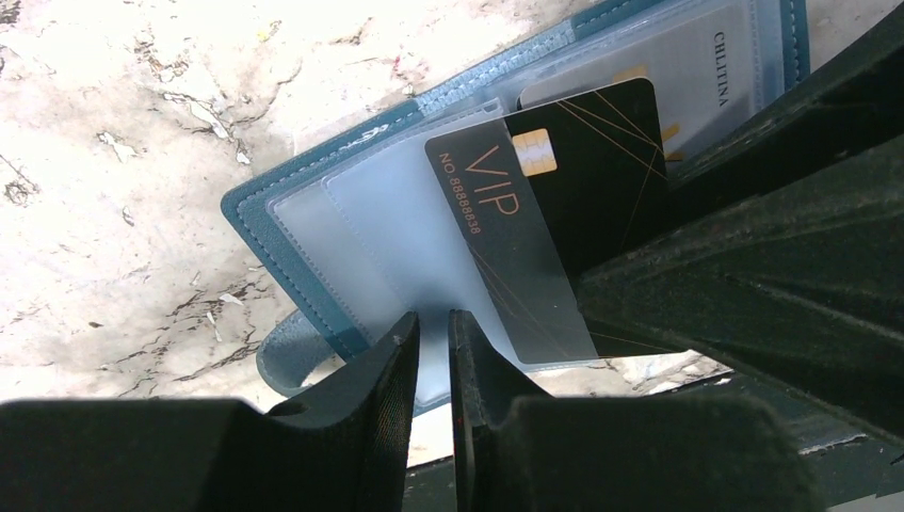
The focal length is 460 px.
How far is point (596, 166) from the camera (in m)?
0.113
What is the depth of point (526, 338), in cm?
15.0
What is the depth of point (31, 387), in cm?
14.9
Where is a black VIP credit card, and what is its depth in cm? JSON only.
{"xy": [550, 173], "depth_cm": 11.6}
